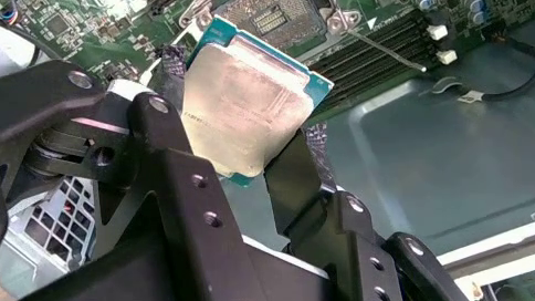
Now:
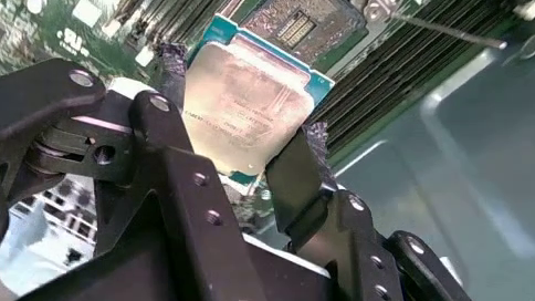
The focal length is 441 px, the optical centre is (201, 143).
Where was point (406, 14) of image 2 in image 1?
[359, 33]
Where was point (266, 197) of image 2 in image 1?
hidden
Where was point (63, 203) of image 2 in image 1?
hidden
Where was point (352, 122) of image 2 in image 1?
hidden
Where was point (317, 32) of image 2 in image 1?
[286, 28]
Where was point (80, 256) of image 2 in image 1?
hidden
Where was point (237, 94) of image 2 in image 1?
moved
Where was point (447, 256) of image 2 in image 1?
hidden
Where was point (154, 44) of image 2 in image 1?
out of view
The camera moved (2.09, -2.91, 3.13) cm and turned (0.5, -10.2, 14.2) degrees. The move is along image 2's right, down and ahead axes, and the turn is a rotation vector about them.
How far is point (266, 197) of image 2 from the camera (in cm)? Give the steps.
Match in image 1: hidden, so can't triangulate
Depth by eye ≈ 31.6 cm
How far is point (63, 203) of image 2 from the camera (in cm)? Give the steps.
Match in image 1: hidden, so can't triangulate
Depth by eye ≈ 32.7 cm
